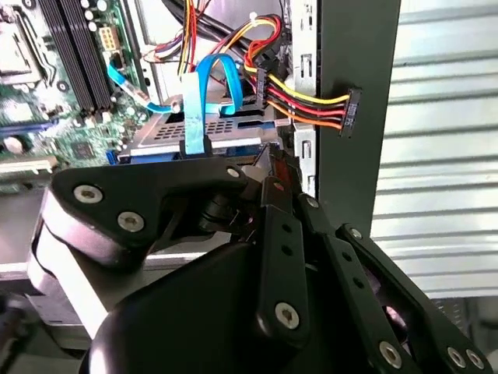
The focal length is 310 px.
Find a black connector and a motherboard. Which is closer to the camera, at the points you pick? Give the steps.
Black connector: at (355, 93), depth ≈ 14.6 cm
Motherboard: at (66, 117), depth ≈ 33.4 cm
Comparison: 14.6 < 33.4
Answer: black connector
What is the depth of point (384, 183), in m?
0.40
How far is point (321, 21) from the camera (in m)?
0.14
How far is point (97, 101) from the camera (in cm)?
31.9
